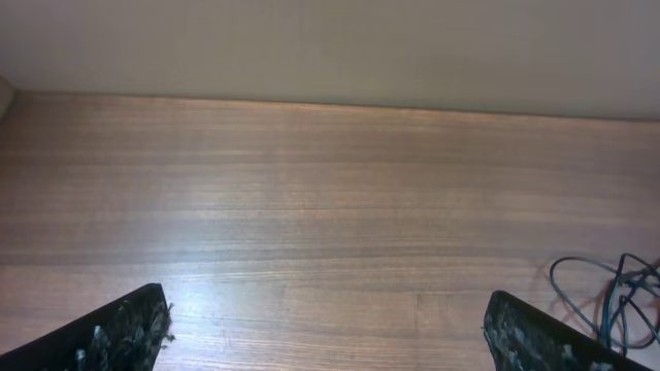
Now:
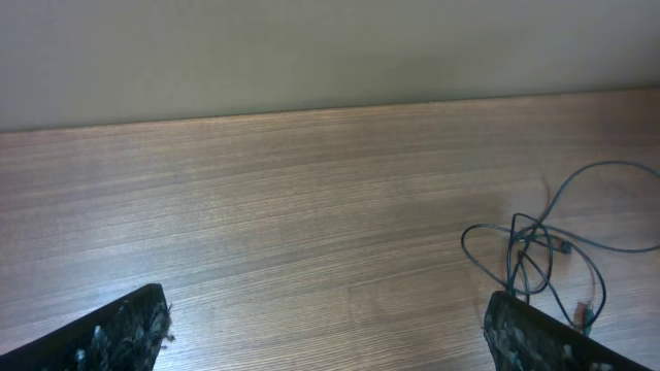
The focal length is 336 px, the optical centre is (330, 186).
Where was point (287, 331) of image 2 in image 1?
[350, 324]
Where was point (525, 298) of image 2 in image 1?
[620, 351]
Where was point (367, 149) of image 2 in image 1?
[457, 157]
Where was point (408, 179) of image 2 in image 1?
[498, 195]
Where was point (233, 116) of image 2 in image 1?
[327, 105]
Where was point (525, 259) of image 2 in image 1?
[629, 306]
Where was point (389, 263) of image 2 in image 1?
[464, 278]
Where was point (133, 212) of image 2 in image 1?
[225, 183]
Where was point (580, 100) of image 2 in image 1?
out of view
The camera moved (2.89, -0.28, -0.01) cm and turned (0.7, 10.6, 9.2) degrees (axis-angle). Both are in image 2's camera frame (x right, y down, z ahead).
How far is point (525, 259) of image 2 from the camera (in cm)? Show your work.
In image 1: (629, 306)
Lens distortion: small
Without the rotation = (629, 306) rotated by (-0.7, -10.6, -9.2) degrees = (546, 256)
Shift in x = 546 - 525 = 21 px
Pixels from centre = 546 - 330 = 216 px
Depth = (focal length * move right - pixels from centre * move ahead) / shift = (336 * 2.89 - 216 * (-0.01)) / 21 = (971.04 - (-2.16)) / 21 = 973.2 / 21 = 46.3 cm
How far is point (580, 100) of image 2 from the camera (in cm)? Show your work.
In image 1: out of view, so can't triangulate
Estimated depth ≈ 62.5 cm
